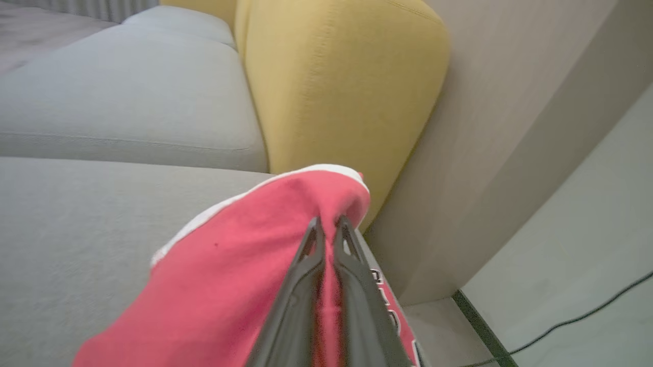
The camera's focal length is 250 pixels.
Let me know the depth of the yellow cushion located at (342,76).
I'd say 42.6 cm.
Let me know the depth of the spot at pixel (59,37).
I'd say 174.5 cm.
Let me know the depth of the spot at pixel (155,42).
I'd say 92.1 cm.
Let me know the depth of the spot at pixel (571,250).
I'd say 53.1 cm.
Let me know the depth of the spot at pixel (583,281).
I'd say 51.3 cm.
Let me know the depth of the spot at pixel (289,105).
I'd say 44.9 cm.
